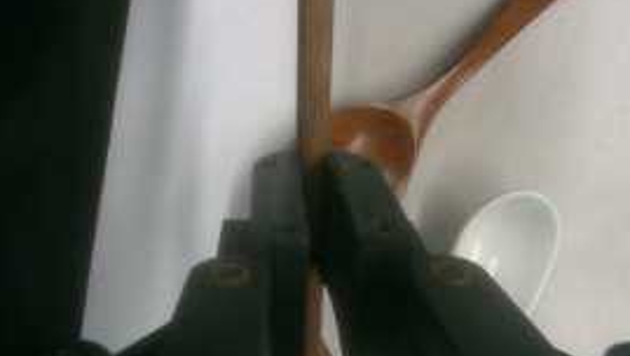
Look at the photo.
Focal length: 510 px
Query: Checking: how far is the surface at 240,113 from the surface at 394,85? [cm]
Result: I'd say 5.7 centimetres.
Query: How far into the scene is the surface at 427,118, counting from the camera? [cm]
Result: The camera is 17.7 centimetres from the surface at 427,118.
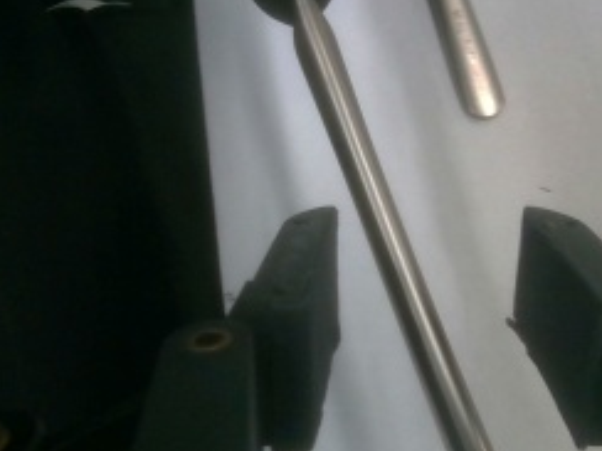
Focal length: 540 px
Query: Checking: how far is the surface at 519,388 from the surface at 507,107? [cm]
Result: I'd say 8.7 centimetres.
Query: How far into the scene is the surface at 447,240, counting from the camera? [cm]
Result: The camera is 15.8 centimetres from the surface at 447,240.
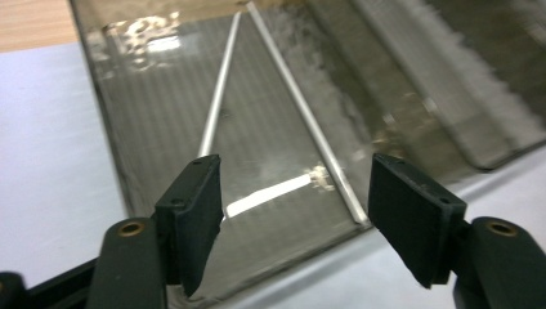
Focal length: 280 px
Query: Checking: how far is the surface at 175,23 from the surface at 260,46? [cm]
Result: I'd say 8.6 centimetres.
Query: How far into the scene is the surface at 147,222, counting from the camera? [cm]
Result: The camera is 6.7 centimetres from the surface at 147,222.
